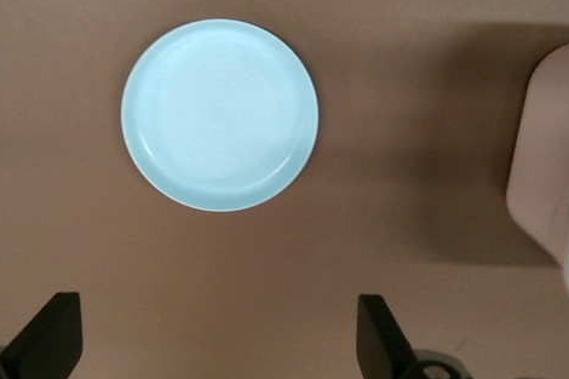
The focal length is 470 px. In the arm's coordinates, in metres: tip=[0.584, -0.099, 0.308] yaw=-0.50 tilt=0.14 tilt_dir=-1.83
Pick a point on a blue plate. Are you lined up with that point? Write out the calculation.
Blue plate: at (218, 115)
Spot straight below the gripper: (227, 138)
Error right in the image ≈ -0.008 m
Error up in the image ≈ 0.023 m
Image right, in the arm's axes = (cos(yaw), sin(yaw)) = (cos(-0.50), sin(-0.50)) = (0.878, -0.479)
Image up, in the arm's axes = (-sin(yaw), cos(yaw)) = (0.479, 0.878)
Move = error right * image right + error up * image up = -0.008 * (0.878, -0.479) + 0.023 * (0.479, 0.878) = (0.004, 0.024) m
Goal = tip + move = (0.584, -0.099) + (0.004, 0.024) = (0.588, -0.075) m
Length of the move = sqrt(0.004^2 + 0.024^2) = 0.024 m
Lined up (within 0.02 m)? 0.024 >= 0.02, so no
